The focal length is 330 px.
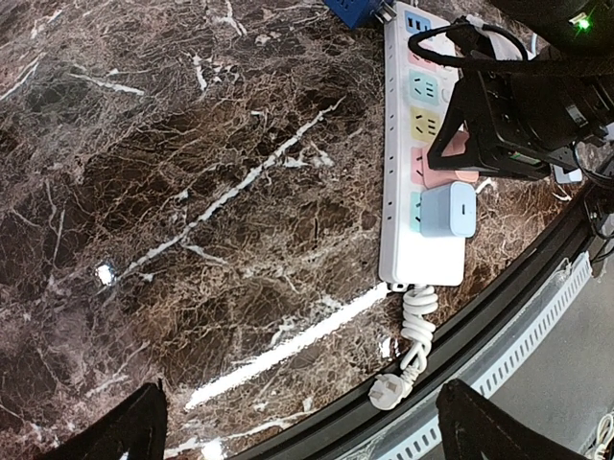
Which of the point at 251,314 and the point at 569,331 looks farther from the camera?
the point at 569,331

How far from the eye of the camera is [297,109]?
0.928 ft

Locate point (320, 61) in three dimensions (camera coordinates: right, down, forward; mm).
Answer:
(22, -166, 293)

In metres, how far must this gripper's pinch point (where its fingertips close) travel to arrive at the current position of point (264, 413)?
0.193

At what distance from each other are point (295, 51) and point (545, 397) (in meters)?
0.541

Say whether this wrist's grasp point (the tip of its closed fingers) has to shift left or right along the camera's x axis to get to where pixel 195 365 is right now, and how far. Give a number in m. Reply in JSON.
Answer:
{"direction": "left", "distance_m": 0.086}

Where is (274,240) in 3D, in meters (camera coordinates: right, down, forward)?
(-0.019, 0.007, 0.268)

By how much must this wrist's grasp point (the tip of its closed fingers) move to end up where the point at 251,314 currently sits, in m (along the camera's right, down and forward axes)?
(-0.040, 0.014, 0.166)

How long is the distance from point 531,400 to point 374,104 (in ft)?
1.394

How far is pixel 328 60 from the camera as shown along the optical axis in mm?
295

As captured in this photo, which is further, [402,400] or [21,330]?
[402,400]

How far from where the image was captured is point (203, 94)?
26.4 cm

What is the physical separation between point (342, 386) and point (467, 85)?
0.257 m

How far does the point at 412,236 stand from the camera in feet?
0.865

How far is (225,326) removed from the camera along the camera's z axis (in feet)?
0.828

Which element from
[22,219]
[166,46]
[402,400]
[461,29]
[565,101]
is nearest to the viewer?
[565,101]

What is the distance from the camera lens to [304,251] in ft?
0.896

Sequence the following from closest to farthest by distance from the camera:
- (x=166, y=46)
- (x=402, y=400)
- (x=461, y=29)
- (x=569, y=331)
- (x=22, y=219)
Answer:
(x=461, y=29), (x=22, y=219), (x=166, y=46), (x=402, y=400), (x=569, y=331)

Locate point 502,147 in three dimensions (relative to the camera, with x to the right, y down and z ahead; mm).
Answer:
(118, -49, 163)

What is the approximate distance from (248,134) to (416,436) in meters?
0.338

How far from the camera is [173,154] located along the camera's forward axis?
25.4 centimetres

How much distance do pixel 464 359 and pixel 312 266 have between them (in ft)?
0.651

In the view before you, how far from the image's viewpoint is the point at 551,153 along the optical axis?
0.162m

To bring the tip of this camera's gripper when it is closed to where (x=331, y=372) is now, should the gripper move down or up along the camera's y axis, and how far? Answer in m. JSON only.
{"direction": "down", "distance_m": 0.069}

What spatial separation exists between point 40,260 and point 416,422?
1.258 ft

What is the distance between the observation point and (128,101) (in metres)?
0.247

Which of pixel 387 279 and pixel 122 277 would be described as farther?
pixel 387 279
